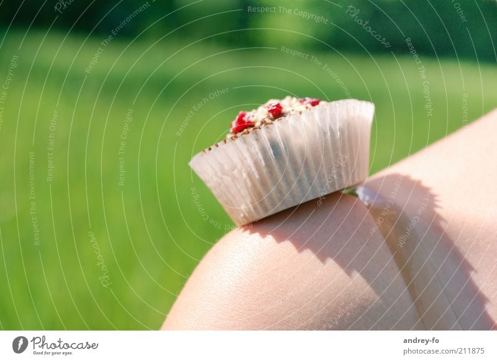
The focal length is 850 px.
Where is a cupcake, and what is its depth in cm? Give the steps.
Location: (287, 156)
Endpoints: (207, 184), (371, 123)
Size in the image = √((371 - 207)² + (184 - 123)²) = 175 px
Actual size ≈ 6.5 cm
Distance from the camera = focal length · actual size / size in the image = 850 · 6.5 / 175 = 31.6 cm
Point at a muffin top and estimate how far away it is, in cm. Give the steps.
Location: (269, 113)
Endpoints: (226, 135), (323, 100)
Size in the image = √((323 - 226)² + (135 - 100)²) = 103 px
Actual size ≈ 3.9 cm
Distance from the camera = focal length · actual size / size in the image = 850 · 3.9 / 103 = 32.2 cm
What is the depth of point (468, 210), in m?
0.313
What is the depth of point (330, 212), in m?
0.307
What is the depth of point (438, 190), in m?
0.318
